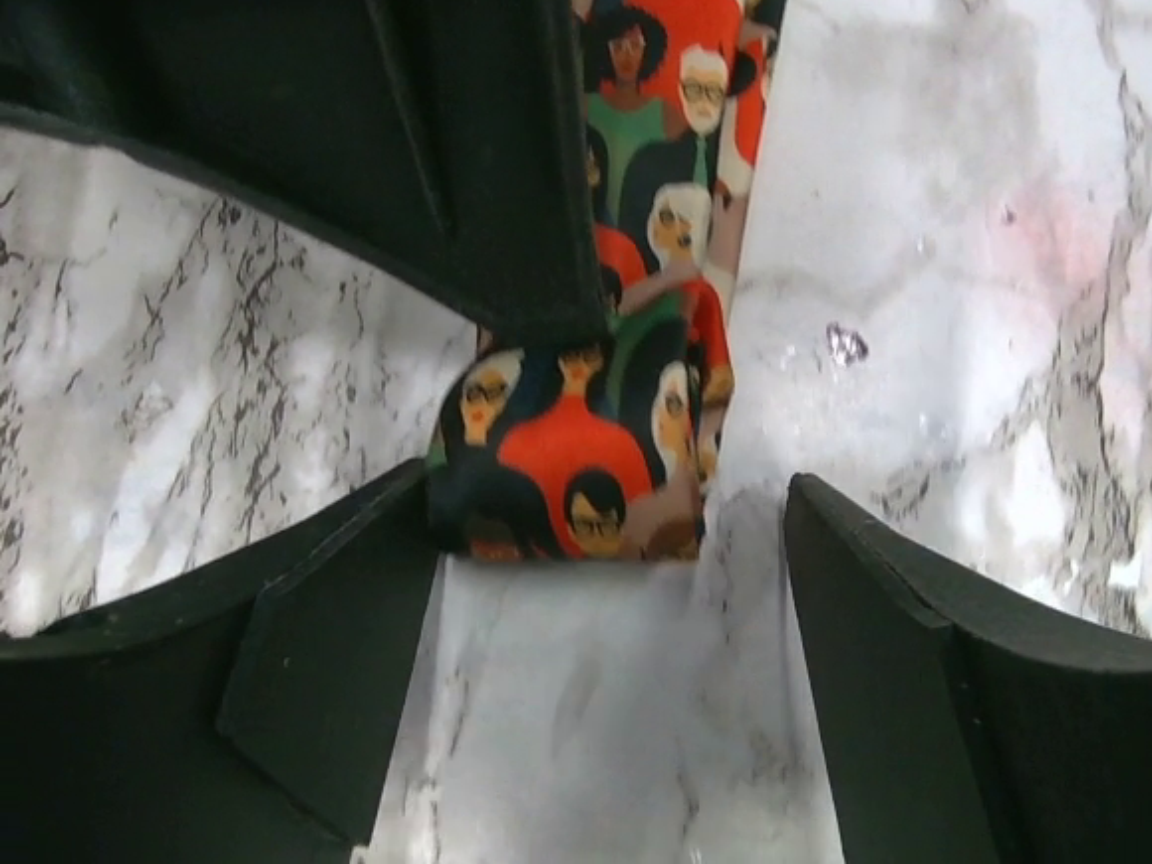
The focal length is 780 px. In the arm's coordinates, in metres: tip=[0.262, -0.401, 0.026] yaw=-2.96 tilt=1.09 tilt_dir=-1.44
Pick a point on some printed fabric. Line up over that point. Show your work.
Printed fabric: at (576, 451)
Going straight down, the gripper lands at: (607, 494)
Error right in the picture ~ -0.006 m
Error up in the picture ~ 0.005 m
Picture right, in the arm's axes = (cos(yaw), sin(yaw)) = (cos(-2.96), sin(-2.96)) = (-0.984, -0.181)
Picture up, in the arm's axes = (-sin(yaw), cos(yaw)) = (0.181, -0.984)
Move = error right * picture right + error up * picture up = -0.006 * (-0.984, -0.181) + 0.005 * (0.181, -0.984) = (0.007, -0.004) m
Goal = tip + move = (0.262, -0.401) + (0.007, -0.004) = (0.269, -0.405) m
Length of the move = sqrt(0.007**2 + (-0.004)**2) = 0.008 m
Already lined up (within 0.02 m)? 0.008 < 0.02, so yes
